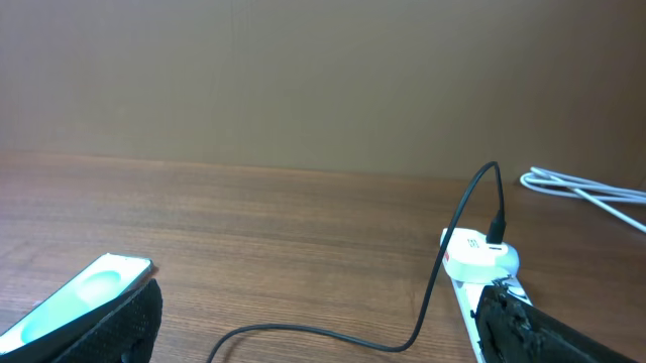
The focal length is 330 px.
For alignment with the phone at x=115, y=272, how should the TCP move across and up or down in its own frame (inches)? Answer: 8.9 to the left; 6.7 down
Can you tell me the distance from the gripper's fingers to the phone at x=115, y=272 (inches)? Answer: 13.9
